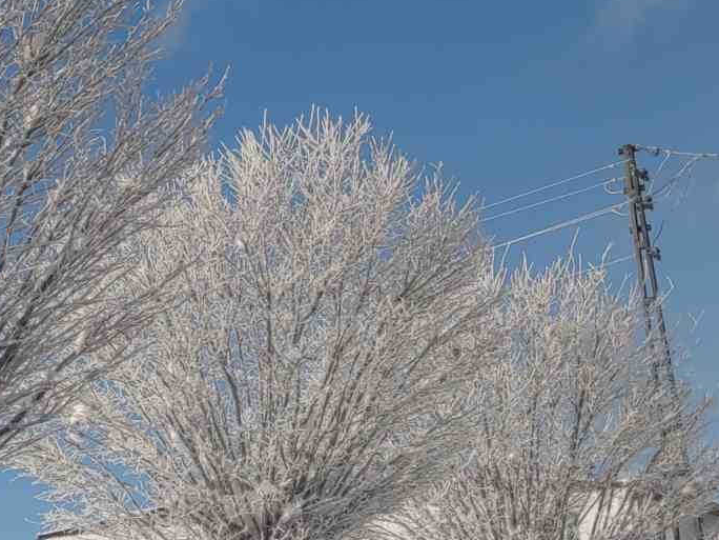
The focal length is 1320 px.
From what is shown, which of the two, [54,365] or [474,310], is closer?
[54,365]

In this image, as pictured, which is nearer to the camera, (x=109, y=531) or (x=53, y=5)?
(x=53, y=5)

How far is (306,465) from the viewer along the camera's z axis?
1610cm

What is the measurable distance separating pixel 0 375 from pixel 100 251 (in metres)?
1.15

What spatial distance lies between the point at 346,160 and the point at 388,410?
3.56 m

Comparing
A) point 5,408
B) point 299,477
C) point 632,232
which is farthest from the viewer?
point 632,232

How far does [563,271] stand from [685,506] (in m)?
4.70

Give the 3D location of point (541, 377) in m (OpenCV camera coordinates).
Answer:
(3.07, 1.81, 23.35)

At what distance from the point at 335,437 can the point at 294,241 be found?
2.56 m

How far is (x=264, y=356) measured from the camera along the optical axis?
16.5 metres

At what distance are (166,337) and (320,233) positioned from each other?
239cm

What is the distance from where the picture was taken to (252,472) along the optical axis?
15898 millimetres

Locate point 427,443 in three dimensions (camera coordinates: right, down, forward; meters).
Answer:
(0.83, 2.18, 17.15)

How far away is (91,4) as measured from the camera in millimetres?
9304

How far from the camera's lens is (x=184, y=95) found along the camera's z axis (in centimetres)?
1055

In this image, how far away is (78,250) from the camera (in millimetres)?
9005

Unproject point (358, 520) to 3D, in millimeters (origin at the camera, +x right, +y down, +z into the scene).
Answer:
(-24, 3050, 16504)

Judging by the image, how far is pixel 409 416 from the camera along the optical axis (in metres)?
16.9

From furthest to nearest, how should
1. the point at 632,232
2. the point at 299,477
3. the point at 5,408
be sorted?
the point at 632,232, the point at 299,477, the point at 5,408

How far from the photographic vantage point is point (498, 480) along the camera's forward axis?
22.5 m

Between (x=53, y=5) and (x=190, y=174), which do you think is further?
(x=190, y=174)

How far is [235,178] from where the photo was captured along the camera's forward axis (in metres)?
17.7

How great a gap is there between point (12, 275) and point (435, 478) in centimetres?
997
